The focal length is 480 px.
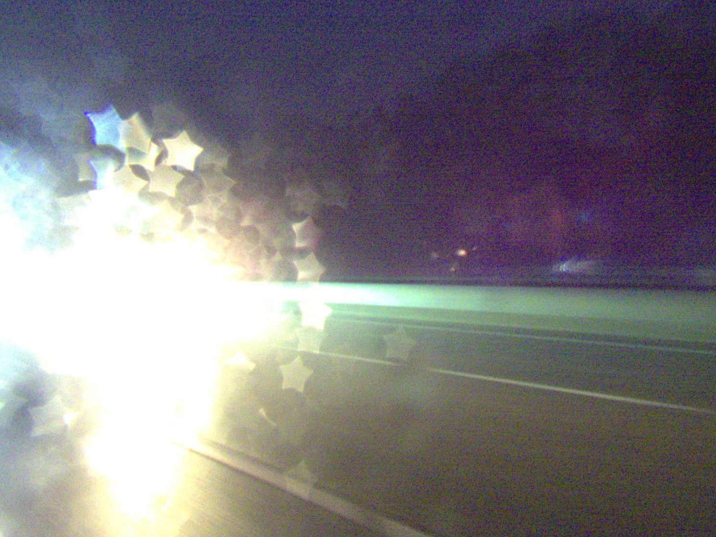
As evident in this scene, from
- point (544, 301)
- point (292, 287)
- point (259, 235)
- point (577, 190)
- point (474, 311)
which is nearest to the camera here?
point (544, 301)

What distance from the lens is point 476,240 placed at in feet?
144

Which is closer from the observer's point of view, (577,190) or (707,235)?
(707,235)

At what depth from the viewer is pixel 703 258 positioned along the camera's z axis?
31.6m

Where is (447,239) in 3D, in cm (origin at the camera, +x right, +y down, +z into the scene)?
(857, -273, 4719)

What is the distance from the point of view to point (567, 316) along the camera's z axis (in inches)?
422

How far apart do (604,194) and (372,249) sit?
21.7 meters

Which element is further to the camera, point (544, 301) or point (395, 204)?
point (395, 204)

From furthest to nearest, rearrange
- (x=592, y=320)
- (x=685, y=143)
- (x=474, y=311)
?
(x=685, y=143) > (x=474, y=311) > (x=592, y=320)

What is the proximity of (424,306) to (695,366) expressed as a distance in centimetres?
675

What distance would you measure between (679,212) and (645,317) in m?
30.5

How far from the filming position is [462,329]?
39.2 feet

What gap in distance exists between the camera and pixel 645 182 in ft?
123

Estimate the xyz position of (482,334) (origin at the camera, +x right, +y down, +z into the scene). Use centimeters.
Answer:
(252, 130, 994)

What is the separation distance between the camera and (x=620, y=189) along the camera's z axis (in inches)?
1491

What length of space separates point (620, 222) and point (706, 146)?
8303mm

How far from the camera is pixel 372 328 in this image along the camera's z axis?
442 inches

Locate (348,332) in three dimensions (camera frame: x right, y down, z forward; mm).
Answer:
(-219, 1366, 10734)

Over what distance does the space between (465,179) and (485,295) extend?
51.1 metres

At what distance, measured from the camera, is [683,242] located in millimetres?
33942

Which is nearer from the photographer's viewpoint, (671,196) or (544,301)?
(544,301)

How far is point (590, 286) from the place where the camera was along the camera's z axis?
10.5m

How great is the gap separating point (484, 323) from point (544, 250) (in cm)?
2951
